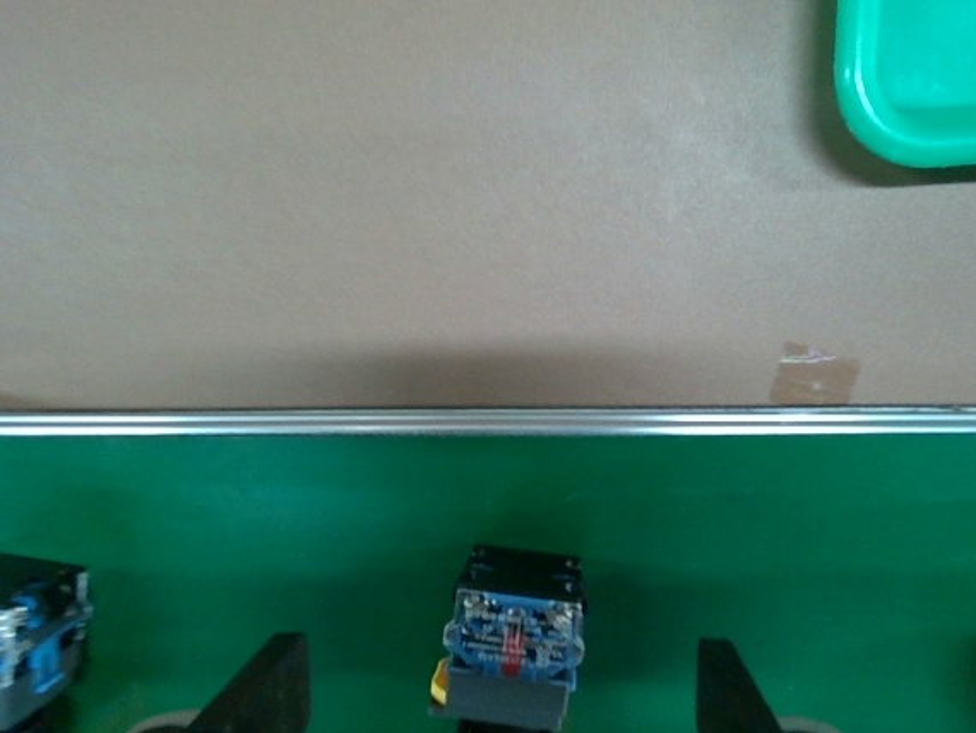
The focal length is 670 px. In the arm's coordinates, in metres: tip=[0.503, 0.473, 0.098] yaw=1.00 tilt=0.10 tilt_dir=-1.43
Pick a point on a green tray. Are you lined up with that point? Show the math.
Green tray: at (946, 81)
Where the gripper would land: (512, 638)
Error right in the image ≈ 0.139 m
Error up in the image ≈ 0.157 m
Image right, in the arm's axes = (cos(yaw), sin(yaw)) = (cos(1.00), sin(1.00)) = (0.540, 0.841)
Image up, in the arm's axes = (-sin(yaw), cos(yaw)) = (-0.841, 0.540)
Move = error right × image right + error up × image up = 0.139 × (0.540, 0.841) + 0.157 × (-0.841, 0.540) = (-0.057, 0.202) m
Goal = tip + move = (0.503, 0.473) + (-0.057, 0.202) = (0.446, 0.675) m
Length of the move = √((-0.057)² + 0.202²) = 0.210 m
Lined up (within 0.02 m)? 0.210 ≥ 0.02, so no
